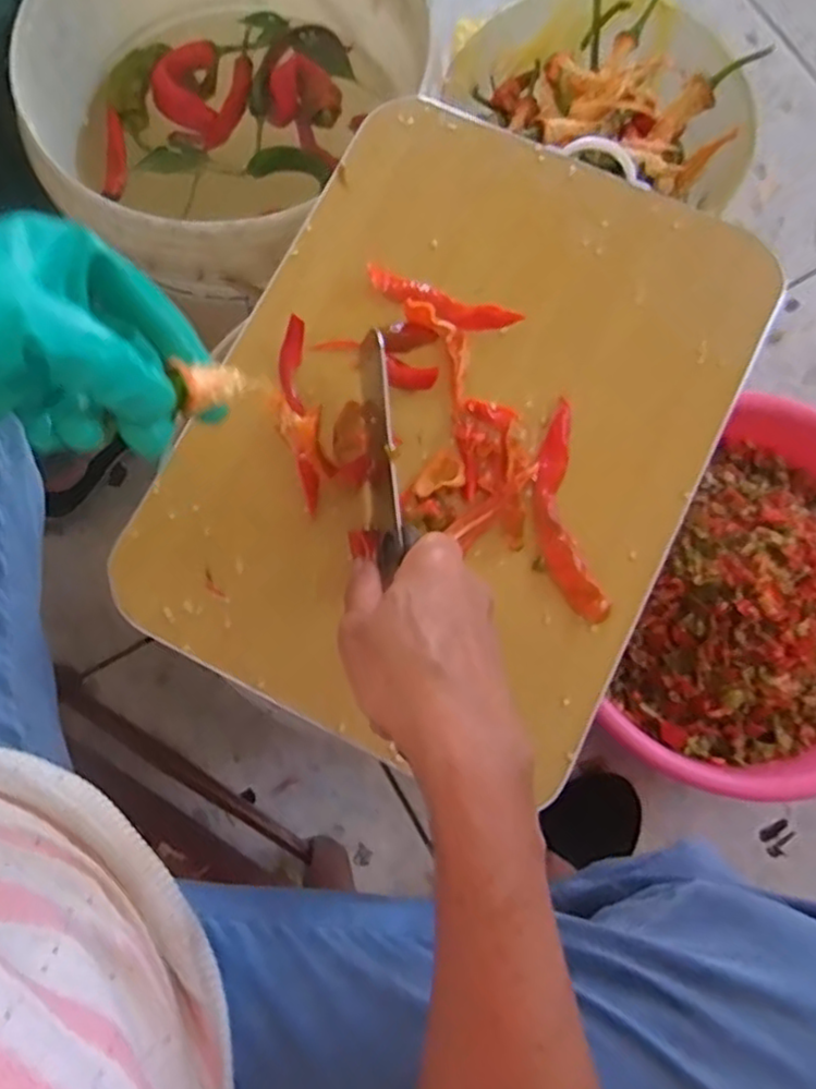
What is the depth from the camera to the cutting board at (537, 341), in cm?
44.7
